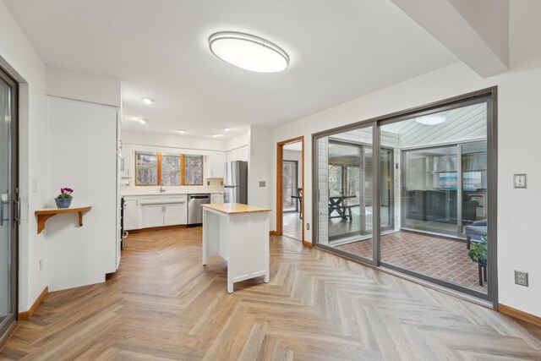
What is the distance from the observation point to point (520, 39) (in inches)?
77.1

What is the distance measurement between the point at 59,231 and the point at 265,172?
3.60 m

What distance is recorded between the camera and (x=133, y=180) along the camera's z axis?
5.93m

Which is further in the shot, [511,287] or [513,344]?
[511,287]

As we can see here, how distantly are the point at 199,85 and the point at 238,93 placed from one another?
56 centimetres

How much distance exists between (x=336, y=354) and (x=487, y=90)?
267cm

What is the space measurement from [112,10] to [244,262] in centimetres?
258

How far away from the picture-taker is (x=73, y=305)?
2244 mm

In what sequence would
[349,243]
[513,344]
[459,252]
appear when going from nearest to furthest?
[513,344] < [459,252] < [349,243]

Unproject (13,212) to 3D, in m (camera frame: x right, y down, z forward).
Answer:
(-2.15, 0.27, 1.93)

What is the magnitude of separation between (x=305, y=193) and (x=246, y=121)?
1.91 meters

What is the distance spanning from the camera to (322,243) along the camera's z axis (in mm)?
4242

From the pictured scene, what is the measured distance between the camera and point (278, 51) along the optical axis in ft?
7.10

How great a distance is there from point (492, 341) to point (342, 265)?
5.66 feet

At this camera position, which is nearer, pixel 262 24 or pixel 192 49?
pixel 262 24

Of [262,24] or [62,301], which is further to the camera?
[62,301]

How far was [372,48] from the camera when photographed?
220 cm

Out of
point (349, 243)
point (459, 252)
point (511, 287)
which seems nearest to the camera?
point (511, 287)

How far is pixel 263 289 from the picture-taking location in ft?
8.61

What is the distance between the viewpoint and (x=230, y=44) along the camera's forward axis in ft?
6.64

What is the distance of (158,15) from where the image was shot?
5.81ft

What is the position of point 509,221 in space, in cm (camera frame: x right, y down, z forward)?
(214, 37, 208)

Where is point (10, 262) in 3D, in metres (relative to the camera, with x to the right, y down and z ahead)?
(-2.16, 0.68, 1.93)
